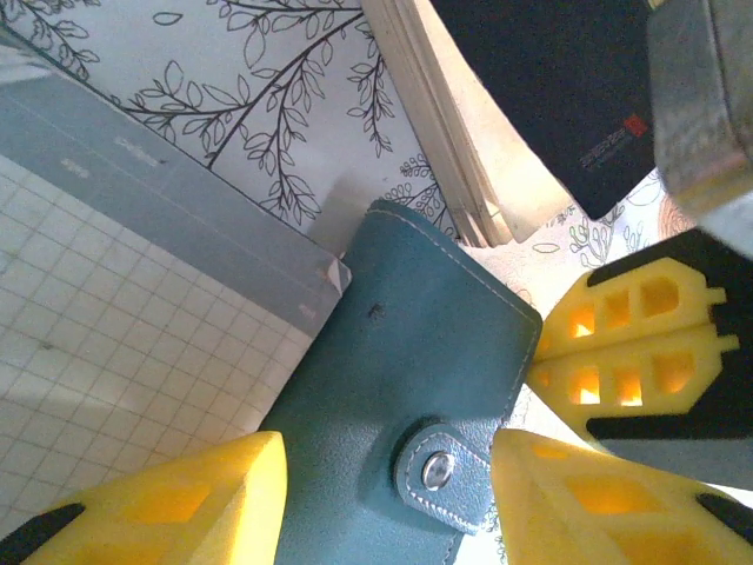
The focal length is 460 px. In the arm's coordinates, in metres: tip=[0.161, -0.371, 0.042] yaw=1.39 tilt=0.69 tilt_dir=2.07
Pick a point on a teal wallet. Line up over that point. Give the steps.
Teal wallet: pixel (399, 340)
Going straight down, the gripper lands at: (363, 435)
Offset right in the picture ≈ 0.009 m
Offset up in the picture ≈ 0.021 m
Picture right, in the arm's axes = (cos(yaw), sin(yaw)) = (cos(1.39), sin(1.39)) = (0.180, 0.984)
Picture up, in the arm's axes = (-sin(yaw), cos(yaw)) = (-0.984, 0.180)
Move = offset right × picture right + offset up × picture up = 0.009 × (0.180, 0.984) + 0.021 × (-0.984, 0.180) = (-0.019, 0.013) m
New position = tip + move = (0.161, -0.371) + (-0.019, 0.013) = (0.142, -0.358) m
Distance to move = √((-0.019)² + 0.013²) = 0.023 m
Lined up to begin with (within 0.02 m)? 0.023 ≥ 0.02, so no
